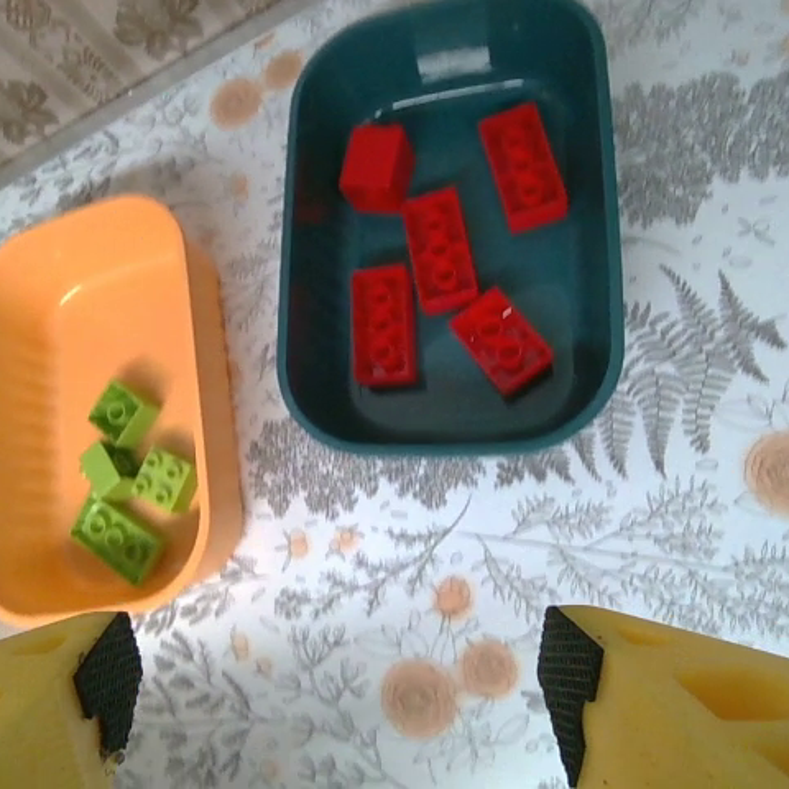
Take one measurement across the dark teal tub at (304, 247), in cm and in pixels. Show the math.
Actual size ≈ 16.5 cm
Opposite edges: (283, 228), (618, 228)
Size in pixels = 618 − 283 = 335 px
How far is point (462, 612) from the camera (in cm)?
34.0
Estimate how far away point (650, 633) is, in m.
0.079
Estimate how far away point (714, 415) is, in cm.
31.8
